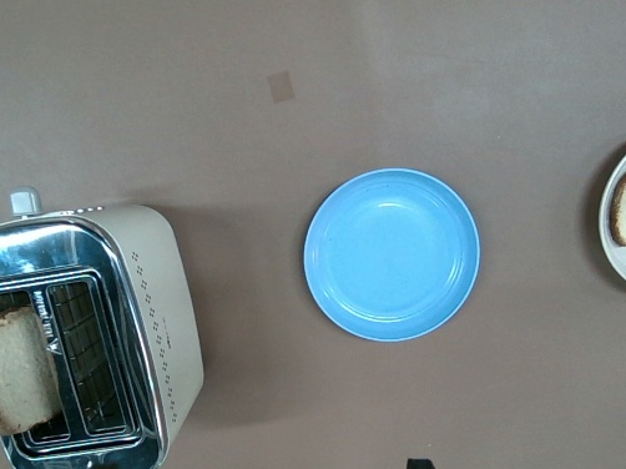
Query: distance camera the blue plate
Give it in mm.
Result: 561
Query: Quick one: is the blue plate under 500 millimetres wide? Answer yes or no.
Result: Yes.
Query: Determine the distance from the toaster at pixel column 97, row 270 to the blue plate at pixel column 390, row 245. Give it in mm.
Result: 321
